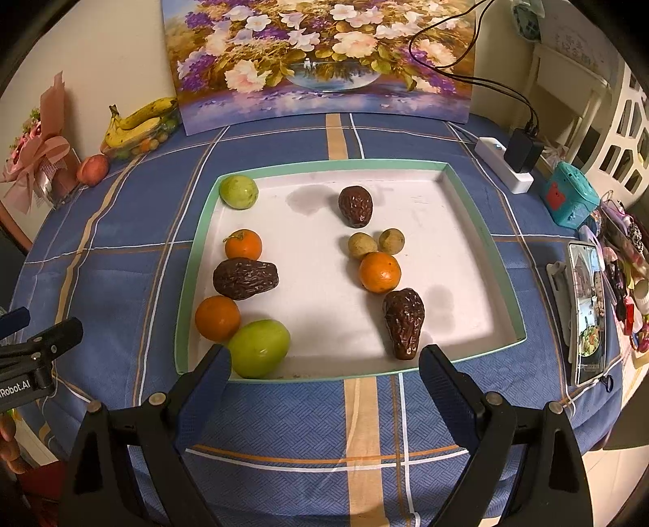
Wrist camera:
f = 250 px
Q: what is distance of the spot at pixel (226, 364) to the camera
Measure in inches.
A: 3.9
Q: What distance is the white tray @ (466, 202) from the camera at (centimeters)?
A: 24.6
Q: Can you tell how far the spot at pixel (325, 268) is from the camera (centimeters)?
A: 22.9
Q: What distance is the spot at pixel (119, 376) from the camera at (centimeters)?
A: 17.8
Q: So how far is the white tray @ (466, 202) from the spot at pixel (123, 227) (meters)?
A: 0.469
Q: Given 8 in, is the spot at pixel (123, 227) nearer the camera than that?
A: no
